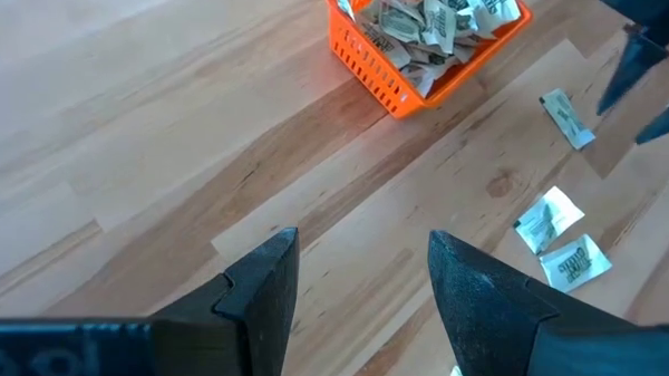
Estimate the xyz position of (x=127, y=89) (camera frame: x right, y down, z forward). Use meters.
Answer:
(-0.151, -0.072, 0.262)

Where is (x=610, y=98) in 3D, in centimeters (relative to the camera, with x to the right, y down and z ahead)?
(25.4, -8.2, 32.8)

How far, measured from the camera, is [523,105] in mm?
353

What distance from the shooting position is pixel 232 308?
0.06 metres

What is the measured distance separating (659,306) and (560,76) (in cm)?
24.0

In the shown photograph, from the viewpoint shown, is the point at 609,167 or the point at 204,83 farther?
the point at 609,167

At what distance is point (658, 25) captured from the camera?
276 millimetres

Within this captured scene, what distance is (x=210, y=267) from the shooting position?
24.4 centimetres

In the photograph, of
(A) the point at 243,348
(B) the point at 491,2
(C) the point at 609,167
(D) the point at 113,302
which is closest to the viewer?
(A) the point at 243,348

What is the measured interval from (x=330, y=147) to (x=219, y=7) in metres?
0.15

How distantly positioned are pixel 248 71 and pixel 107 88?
10.1 centimetres

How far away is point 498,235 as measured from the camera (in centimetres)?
30.6

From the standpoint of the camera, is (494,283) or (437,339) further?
(437,339)

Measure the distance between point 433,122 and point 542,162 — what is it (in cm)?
11.6

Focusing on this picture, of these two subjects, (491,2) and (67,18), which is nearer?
(67,18)

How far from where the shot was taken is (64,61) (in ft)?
0.84

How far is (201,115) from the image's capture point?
0.27 metres

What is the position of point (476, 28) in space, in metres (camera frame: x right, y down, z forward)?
(0.119, -0.134, 0.300)

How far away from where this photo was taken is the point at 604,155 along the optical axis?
36.2cm

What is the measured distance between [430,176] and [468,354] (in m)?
0.23

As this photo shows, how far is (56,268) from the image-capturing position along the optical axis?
22.2 cm

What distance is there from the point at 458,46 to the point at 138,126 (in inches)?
10.16

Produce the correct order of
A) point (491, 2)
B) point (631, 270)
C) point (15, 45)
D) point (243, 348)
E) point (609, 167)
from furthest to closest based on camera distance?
point (609, 167)
point (631, 270)
point (491, 2)
point (15, 45)
point (243, 348)
